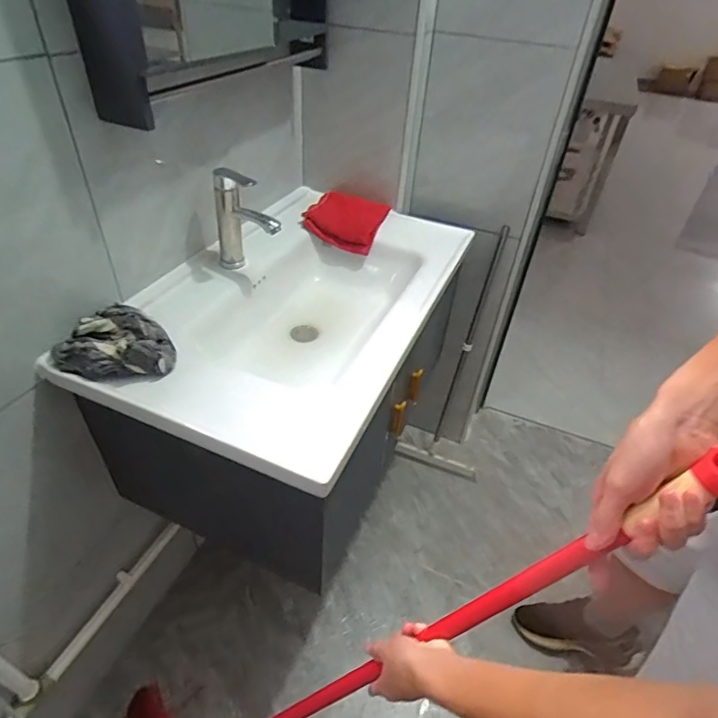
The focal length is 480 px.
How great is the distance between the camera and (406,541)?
4.601ft

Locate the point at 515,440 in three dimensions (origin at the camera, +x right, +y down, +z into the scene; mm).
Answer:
(547, 284, 1677)

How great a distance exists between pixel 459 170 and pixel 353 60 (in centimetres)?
33.7

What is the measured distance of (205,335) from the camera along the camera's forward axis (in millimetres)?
860

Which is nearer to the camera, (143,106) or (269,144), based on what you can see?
(143,106)

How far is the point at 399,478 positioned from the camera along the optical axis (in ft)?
5.034

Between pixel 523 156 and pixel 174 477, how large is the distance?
0.985m

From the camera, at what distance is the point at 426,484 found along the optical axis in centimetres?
152.2

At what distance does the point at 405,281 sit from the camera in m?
1.065

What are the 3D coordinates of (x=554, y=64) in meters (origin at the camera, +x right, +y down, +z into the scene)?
(0.390, -0.587, 0.959)

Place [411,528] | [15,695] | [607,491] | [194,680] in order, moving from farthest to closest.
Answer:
1. [411,528]
2. [194,680]
3. [15,695]
4. [607,491]

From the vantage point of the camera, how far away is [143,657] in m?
1.122

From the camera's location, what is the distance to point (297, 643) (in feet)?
3.847

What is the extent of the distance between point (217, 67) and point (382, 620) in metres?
1.256

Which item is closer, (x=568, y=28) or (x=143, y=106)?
(x=143, y=106)

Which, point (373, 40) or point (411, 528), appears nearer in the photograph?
point (373, 40)

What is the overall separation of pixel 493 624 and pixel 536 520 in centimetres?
32.8

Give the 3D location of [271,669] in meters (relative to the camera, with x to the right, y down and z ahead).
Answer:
(-0.204, 0.722, 1.118)

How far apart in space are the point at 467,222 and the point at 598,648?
106.5 cm

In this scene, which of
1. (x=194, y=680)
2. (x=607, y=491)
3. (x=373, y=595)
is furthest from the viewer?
(x=373, y=595)

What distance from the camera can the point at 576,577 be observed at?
50.14 inches

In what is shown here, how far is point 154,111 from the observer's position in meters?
0.684

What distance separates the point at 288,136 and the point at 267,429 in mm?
672
